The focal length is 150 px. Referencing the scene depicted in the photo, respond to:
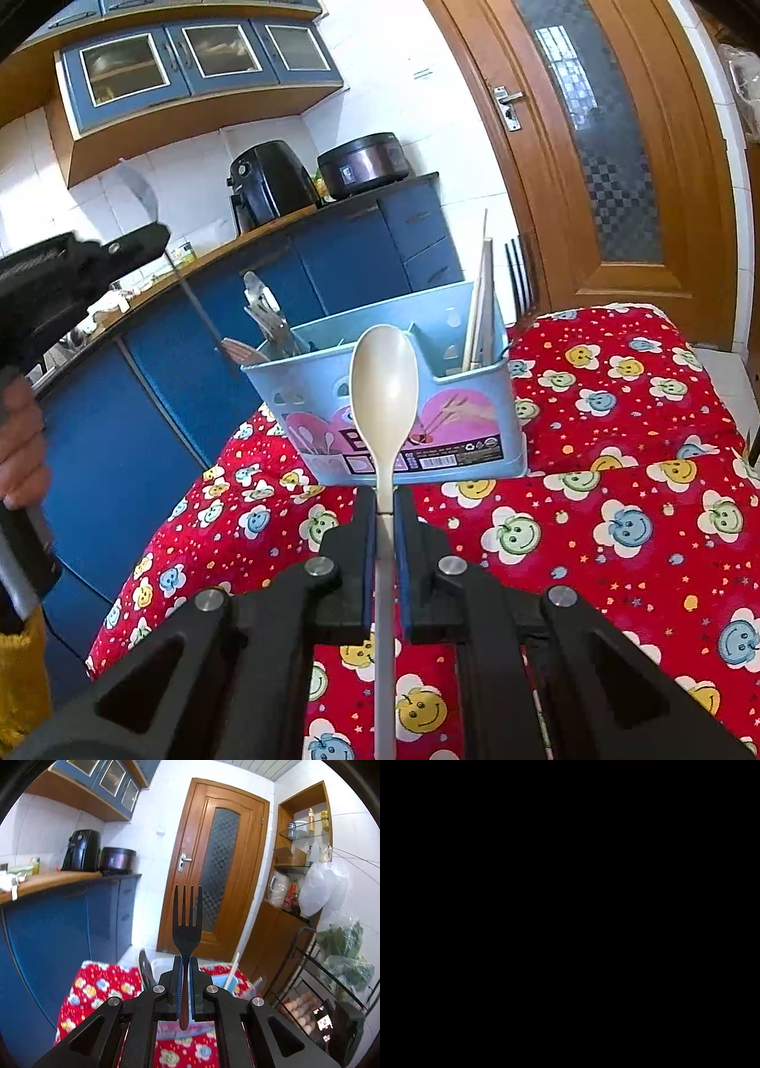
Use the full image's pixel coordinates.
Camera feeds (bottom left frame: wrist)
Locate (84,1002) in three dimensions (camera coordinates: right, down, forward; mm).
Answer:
(-257, 203, 260)

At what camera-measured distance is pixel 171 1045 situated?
218 millimetres

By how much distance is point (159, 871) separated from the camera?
131.5 cm

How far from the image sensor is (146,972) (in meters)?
0.221

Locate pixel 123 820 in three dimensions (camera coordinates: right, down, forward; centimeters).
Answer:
(-62.4, -100.5, 108.3)

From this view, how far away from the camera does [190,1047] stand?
21.9 cm

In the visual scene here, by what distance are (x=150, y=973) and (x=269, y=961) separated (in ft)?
3.428

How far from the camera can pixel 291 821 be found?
901 mm

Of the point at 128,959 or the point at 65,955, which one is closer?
the point at 65,955

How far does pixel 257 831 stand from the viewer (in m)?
1.154

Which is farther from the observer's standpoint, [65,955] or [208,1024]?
[65,955]

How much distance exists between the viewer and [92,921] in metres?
0.697

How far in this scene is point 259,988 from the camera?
9.36 inches

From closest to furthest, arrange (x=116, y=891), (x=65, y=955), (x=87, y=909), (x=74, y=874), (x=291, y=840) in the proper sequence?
1. (x=65, y=955)
2. (x=74, y=874)
3. (x=87, y=909)
4. (x=116, y=891)
5. (x=291, y=840)

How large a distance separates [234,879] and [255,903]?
1.104 ft

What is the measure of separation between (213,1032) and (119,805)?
57.03 inches

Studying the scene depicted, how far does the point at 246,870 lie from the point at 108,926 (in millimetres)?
1306
